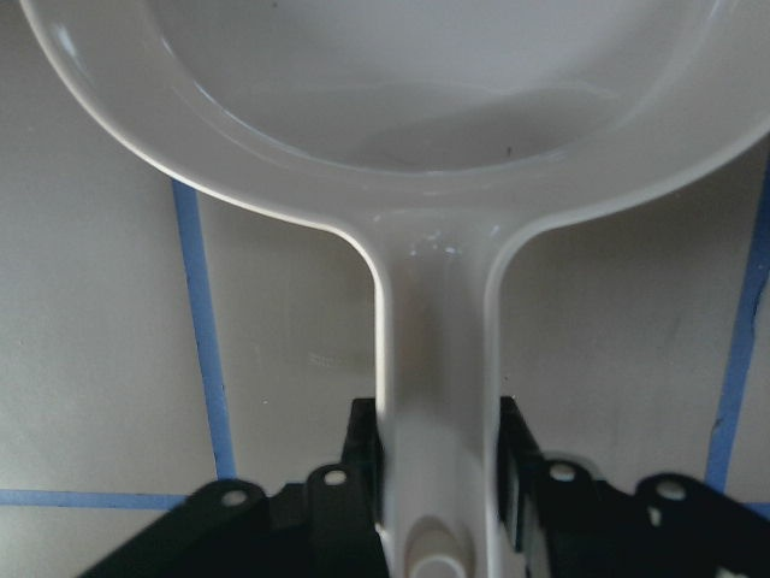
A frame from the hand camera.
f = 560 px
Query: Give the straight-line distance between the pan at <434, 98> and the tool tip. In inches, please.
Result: 4.4 in
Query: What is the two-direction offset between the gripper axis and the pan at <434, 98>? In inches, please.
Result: 0.1 in right, 3.7 in up
